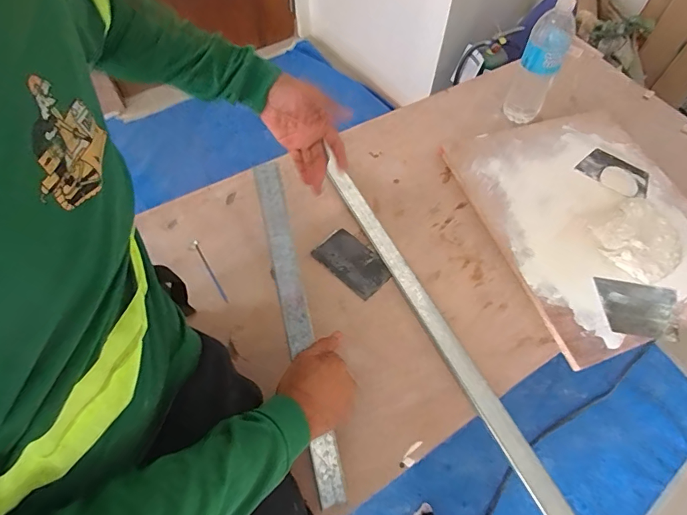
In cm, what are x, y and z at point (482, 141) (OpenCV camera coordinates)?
(29.2, -24.2, 85.8)

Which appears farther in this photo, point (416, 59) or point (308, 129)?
point (416, 59)

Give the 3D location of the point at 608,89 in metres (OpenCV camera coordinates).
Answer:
(0.635, -0.402, 0.966)

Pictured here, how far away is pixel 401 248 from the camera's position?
74.9 centimetres

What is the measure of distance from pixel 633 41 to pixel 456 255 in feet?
3.178

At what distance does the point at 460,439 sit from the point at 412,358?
2.375 feet

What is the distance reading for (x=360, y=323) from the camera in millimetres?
676

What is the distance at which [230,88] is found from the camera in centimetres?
57.7

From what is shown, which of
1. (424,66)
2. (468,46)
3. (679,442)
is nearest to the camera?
(679,442)

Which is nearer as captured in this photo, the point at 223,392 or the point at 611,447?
the point at 223,392

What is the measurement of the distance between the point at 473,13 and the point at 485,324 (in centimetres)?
126.8

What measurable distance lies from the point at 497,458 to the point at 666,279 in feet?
2.398

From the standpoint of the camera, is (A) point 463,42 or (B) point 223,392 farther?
(A) point 463,42

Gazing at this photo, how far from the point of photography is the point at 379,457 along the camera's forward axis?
0.569 metres

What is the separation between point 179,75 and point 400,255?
433mm

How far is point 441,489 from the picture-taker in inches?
44.95

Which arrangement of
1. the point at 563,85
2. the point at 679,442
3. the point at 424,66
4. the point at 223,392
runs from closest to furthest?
the point at 223,392
the point at 563,85
the point at 679,442
the point at 424,66

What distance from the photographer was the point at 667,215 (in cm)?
75.3

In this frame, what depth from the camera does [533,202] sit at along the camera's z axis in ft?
2.544

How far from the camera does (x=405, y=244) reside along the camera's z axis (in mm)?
754

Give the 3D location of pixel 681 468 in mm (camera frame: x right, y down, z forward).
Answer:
(973, 608, 1151)

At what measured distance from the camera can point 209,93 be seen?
0.582 m

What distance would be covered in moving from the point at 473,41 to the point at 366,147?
91.9 cm
